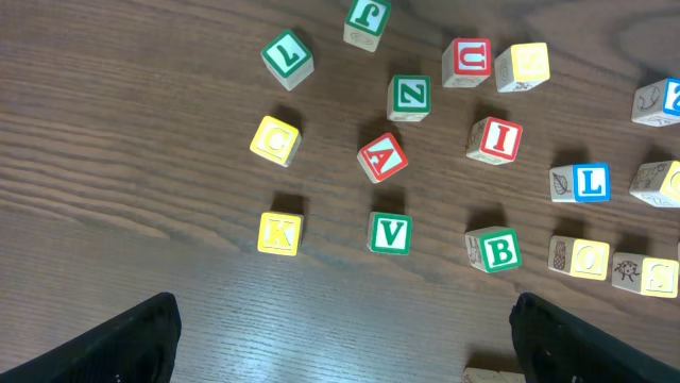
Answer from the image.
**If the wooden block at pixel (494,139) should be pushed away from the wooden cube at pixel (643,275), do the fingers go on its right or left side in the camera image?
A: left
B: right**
B

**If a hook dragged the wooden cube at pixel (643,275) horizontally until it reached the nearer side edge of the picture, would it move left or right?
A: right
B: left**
A

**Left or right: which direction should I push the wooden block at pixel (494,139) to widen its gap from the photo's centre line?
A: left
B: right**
B

